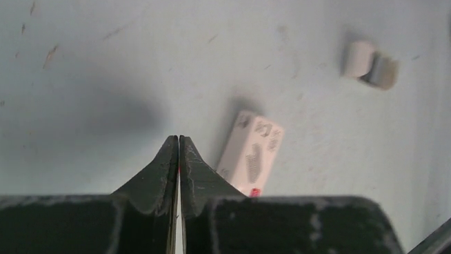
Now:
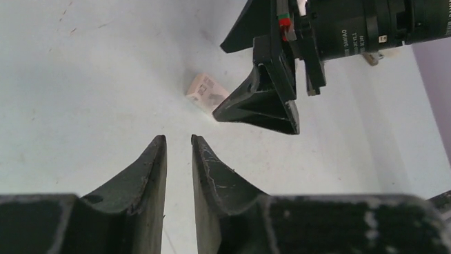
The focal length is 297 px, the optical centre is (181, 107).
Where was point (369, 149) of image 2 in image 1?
[425, 169]
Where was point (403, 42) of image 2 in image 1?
moved
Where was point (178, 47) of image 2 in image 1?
[240, 62]
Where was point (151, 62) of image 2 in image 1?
[196, 97]
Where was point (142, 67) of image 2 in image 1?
[180, 109]
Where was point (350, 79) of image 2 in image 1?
[433, 79]
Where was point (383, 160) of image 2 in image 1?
[434, 179]
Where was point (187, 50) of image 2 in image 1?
[254, 66]
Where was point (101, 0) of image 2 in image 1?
out of view
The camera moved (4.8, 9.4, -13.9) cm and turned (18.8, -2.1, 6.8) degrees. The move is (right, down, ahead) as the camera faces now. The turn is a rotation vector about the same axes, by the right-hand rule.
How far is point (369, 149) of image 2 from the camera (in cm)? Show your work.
Same point in image 1: (425, 169)
Lens distortion: small
With the camera's turn undone = (425, 169) rotated by (-18.8, 2.1, -6.8) degrees = (488, 250)
Parallax in x = 488 − 369 = 119 px
Pixels from centre = 488 − 181 = 307 px
Depth = (focal length × move right − pixels from centre × move ahead) / parallax = (297 × 4.8 − 307 × (-13.9)) / 119 = (1425.6 − (-4267.3)) / 119 = 5692.9 / 119 = 47.8 cm
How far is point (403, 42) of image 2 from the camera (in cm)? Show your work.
Same point in image 1: it moved, so can't triangulate
Estimated depth ≈ 20.5 cm
